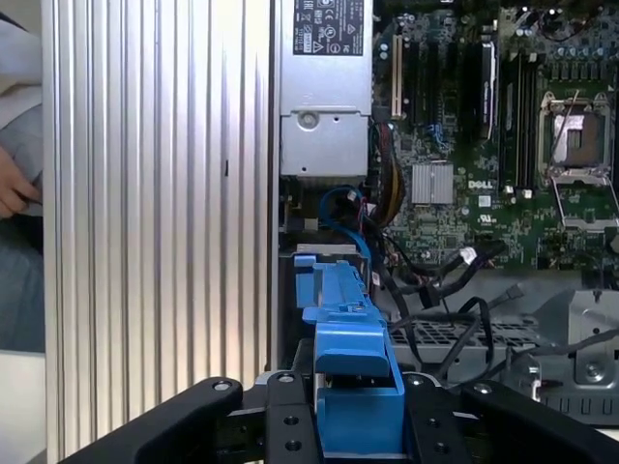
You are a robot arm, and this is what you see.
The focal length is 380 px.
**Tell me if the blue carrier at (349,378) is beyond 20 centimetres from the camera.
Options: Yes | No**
No

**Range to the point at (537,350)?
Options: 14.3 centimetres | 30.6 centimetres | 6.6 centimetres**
30.6 centimetres

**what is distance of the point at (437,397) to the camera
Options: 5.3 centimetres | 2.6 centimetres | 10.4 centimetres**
10.4 centimetres

